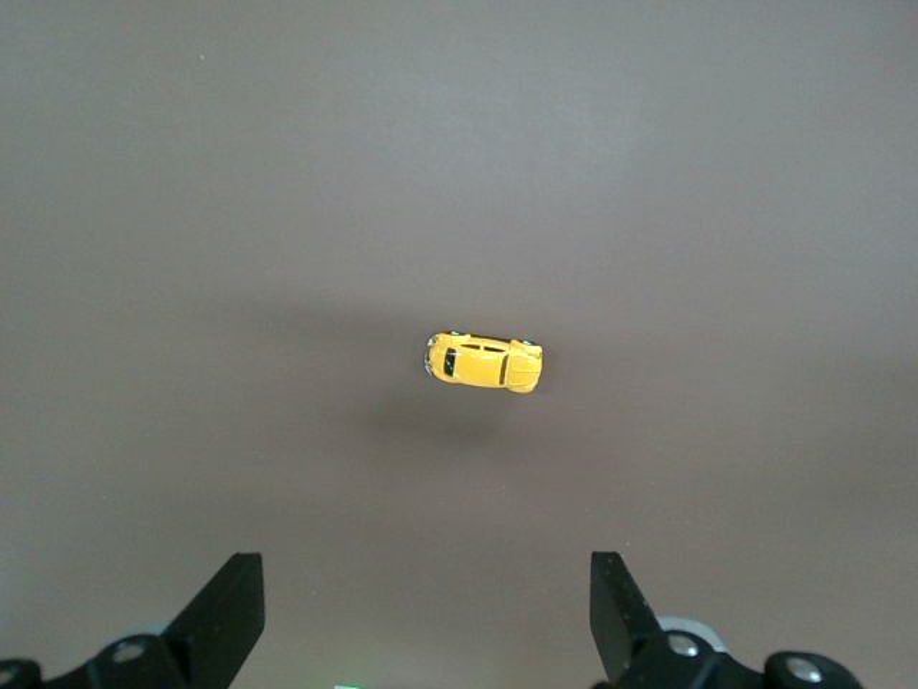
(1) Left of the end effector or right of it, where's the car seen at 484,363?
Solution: The answer is right.
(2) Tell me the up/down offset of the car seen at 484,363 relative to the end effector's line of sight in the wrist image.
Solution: Roughly 0.020 metres up.
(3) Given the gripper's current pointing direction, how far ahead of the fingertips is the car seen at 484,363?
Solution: I'd say 0.344 metres.
